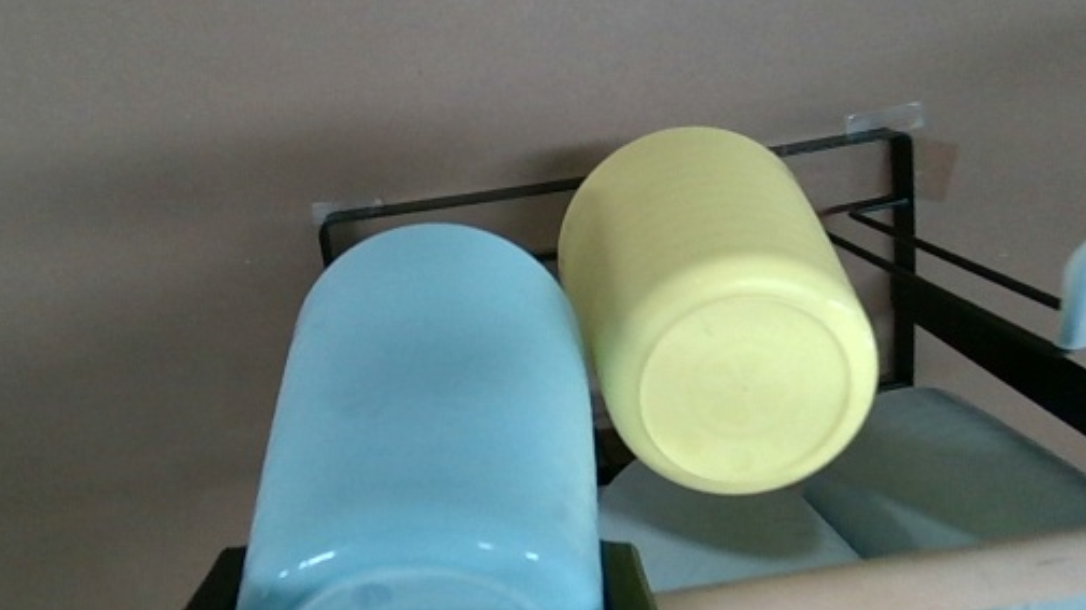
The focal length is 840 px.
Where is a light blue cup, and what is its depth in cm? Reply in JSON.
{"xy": [421, 600], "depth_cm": 11.9}
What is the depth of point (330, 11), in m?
0.301
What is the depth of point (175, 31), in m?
0.300
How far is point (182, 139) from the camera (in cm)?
31.1
